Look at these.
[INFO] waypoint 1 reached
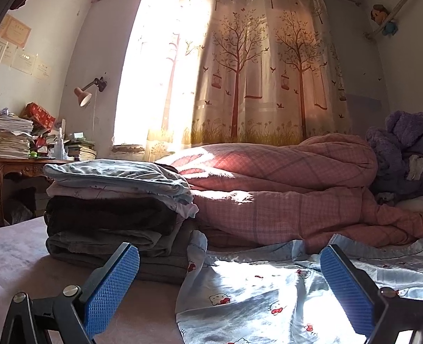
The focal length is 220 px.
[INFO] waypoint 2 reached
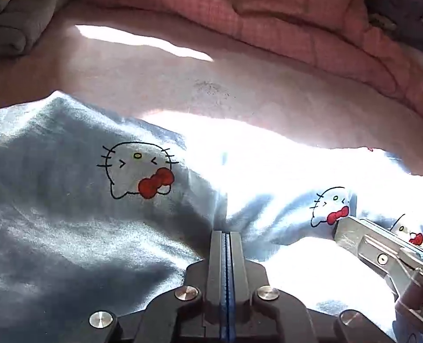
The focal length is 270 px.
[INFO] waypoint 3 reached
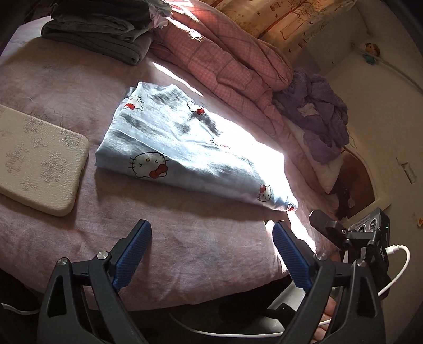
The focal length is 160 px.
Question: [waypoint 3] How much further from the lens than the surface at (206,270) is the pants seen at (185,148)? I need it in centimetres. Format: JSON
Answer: {"answer_cm": 3.4}

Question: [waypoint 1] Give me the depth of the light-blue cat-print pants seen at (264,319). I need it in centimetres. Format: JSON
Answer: {"answer_cm": 20.3}

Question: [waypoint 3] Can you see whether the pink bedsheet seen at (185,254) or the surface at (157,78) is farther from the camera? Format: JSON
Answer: {"answer": "surface at (157,78)"}

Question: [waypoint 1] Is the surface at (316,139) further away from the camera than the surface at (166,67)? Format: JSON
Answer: {"answer": false}

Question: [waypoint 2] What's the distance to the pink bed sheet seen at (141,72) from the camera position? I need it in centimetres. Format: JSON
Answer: {"answer_cm": 21.7}

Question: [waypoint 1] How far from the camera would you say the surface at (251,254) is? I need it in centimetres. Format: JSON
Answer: {"answer_cm": 43.1}

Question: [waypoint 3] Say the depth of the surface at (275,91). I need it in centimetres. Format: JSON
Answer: {"answer_cm": 61.8}

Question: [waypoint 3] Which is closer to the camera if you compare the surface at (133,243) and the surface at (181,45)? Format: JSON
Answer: {"answer": "surface at (133,243)"}

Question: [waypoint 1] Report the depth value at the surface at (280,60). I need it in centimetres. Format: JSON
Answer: {"answer_cm": 130.6}

